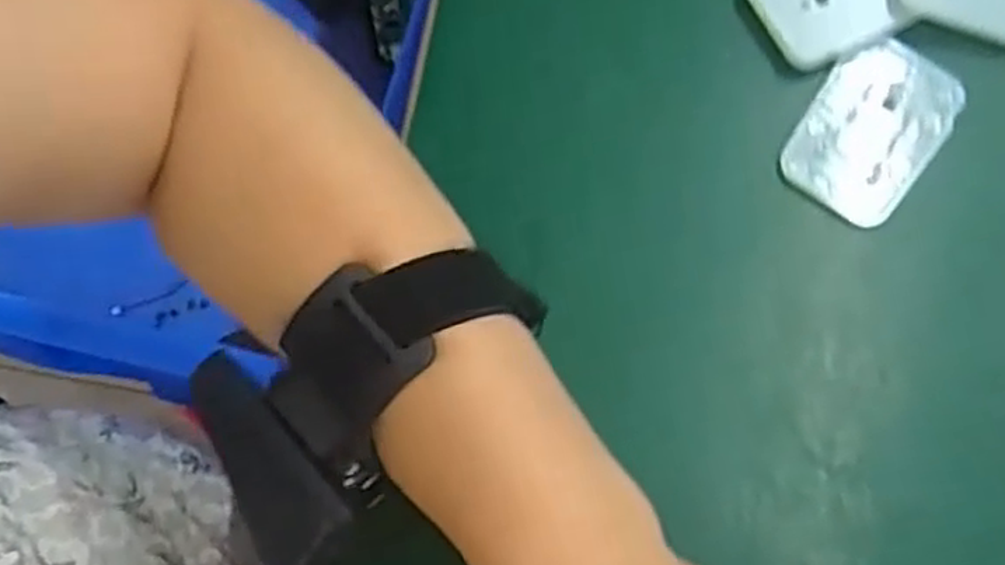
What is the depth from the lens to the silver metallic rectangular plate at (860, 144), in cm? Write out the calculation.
Edges: (921, 55), (822, 207)
Real span parallel to the image plane ≈ 6.4 cm
Span in pixels = sqrt((921 - 822)^2 + (207 - 55)^2) = 181 px
Focal length ≈ 960 px
Distance = focal length * real span / span in pixels = 960 * 6.4 / 181 = 33.9 cm
